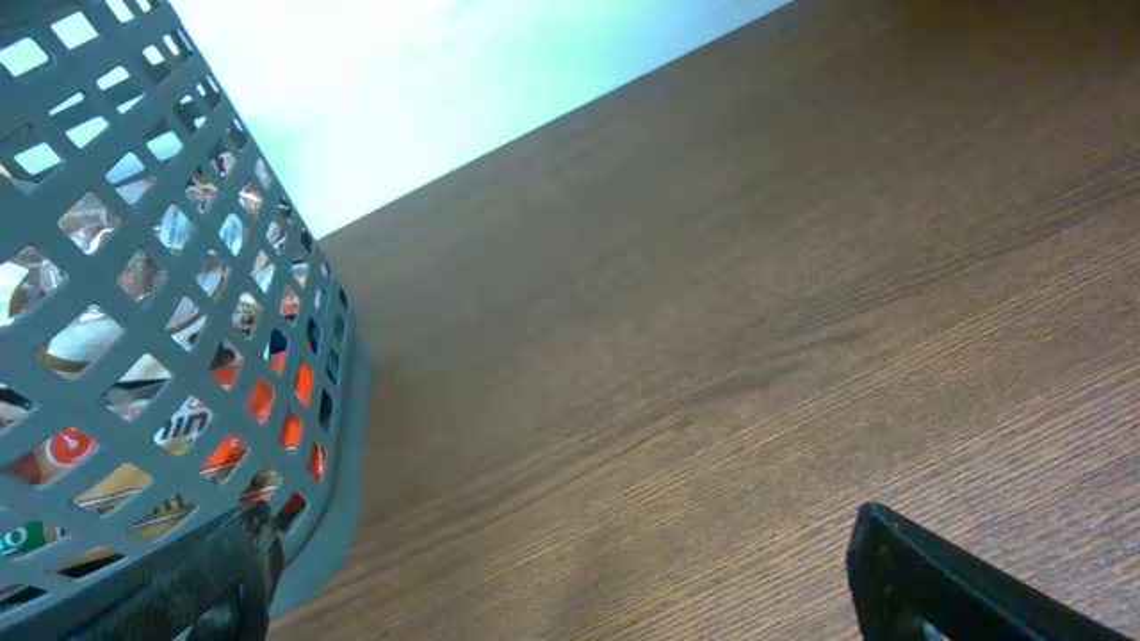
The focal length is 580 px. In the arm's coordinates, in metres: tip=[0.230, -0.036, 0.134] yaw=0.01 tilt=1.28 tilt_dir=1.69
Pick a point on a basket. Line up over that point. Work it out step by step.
Basket: pixel (184, 365)
Going straight down, the gripper lands: below the picture
Error right in the picture ≈ -0.159 m
Error up in the picture ≈ 0.102 m
Picture right, in the arm's axes = (cos(yaw), sin(yaw)) = (cos(0.01), sin(0.01)) = (1.000, 0.010)
Picture up, in the arm's axes = (-sin(yaw), cos(yaw)) = (-0.010, 1.000)
Move = error right × picture right + error up × picture up = -0.159 × (1.000, 0.010) + 0.102 × (-0.010, 1.000) = (-0.160, 0.100) m
New position = tip + move = (0.230, -0.036) + (-0.160, 0.100) = (0.070, 0.064) m
Distance to move = √((-0.160)² + 0.100²) = 0.189 m
Already lined up (within 0.02 m)? 0.189 ≥ 0.02, so no
